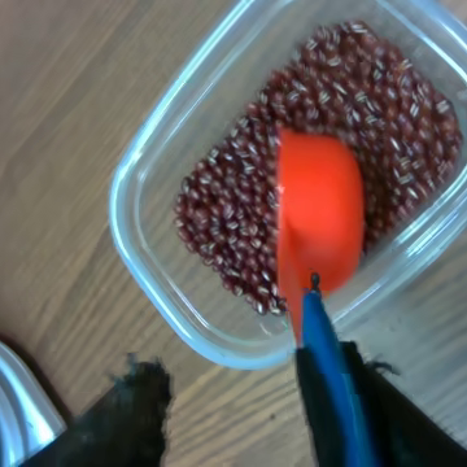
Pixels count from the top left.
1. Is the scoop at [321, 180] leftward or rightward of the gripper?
right
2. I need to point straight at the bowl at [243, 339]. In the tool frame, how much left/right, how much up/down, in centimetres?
left by 0.9 cm; down by 4.8 cm
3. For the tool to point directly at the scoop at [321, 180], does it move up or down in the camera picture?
up
